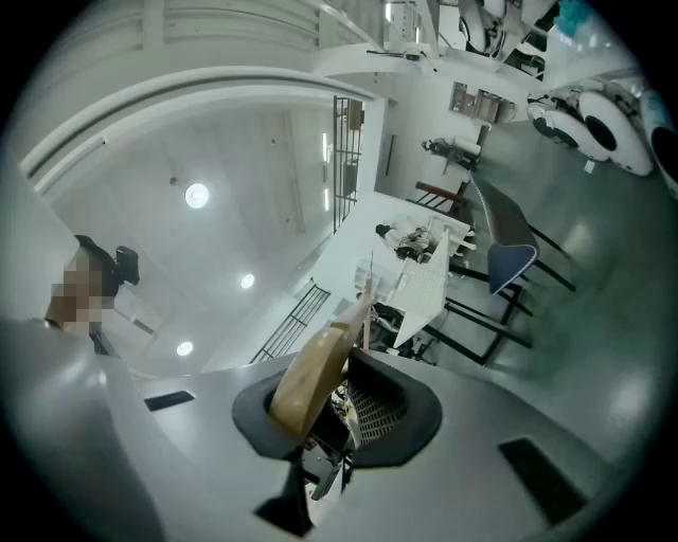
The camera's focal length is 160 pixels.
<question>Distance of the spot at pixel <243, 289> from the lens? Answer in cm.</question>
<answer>544 centimeters</answer>
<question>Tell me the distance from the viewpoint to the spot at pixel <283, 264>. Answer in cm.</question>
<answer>653 centimeters</answer>
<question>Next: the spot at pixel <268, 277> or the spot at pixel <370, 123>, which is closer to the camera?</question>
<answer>the spot at pixel <370, 123></answer>
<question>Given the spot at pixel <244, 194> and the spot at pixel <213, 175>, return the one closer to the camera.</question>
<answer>the spot at pixel <213, 175></answer>
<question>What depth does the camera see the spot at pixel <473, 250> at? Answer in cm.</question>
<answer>206 centimeters</answer>
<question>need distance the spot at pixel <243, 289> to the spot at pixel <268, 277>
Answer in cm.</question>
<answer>108 centimeters</answer>
